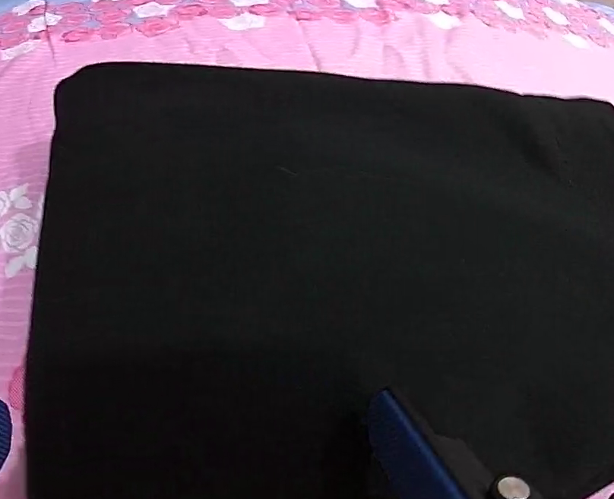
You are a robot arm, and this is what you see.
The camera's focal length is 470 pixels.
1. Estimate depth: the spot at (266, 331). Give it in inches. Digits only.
6.0
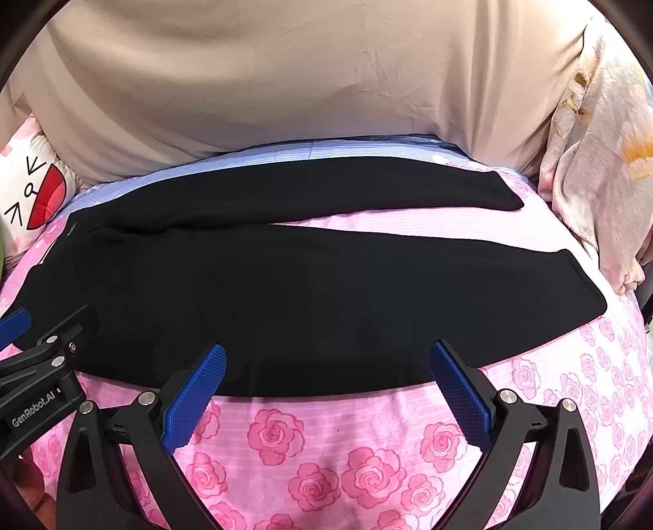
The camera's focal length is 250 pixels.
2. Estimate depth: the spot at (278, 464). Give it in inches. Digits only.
4.7
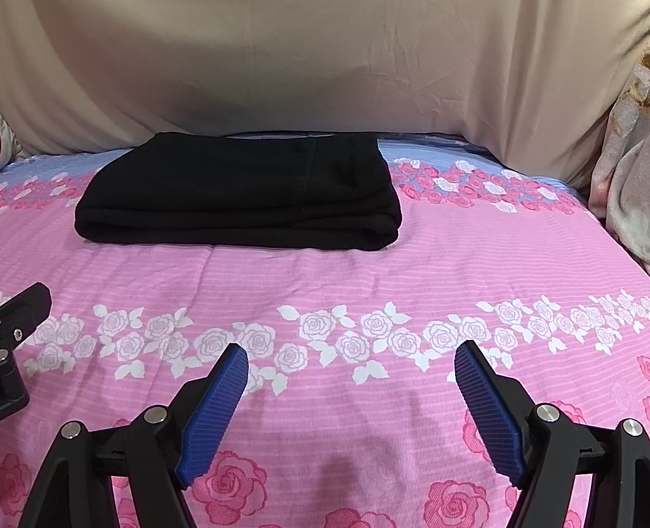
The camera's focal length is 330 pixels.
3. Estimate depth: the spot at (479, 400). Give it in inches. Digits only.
3.4
